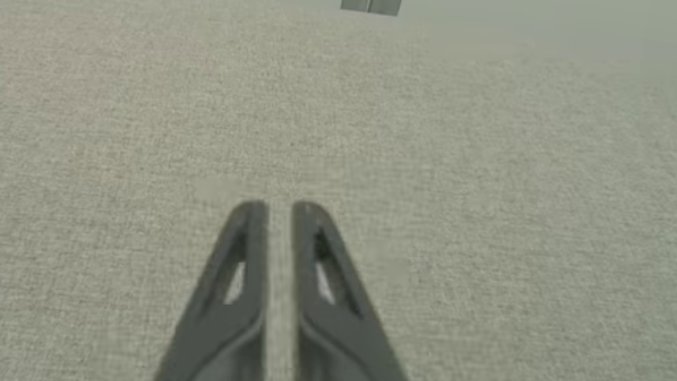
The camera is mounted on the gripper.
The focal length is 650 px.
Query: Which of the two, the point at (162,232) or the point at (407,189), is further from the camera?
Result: the point at (407,189)
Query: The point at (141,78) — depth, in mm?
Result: 315 millimetres
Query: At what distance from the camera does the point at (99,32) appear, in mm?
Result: 352 millimetres
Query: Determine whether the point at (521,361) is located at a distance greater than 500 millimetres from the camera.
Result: no
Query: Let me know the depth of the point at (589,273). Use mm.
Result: 260 millimetres
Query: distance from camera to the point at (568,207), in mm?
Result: 291 millimetres
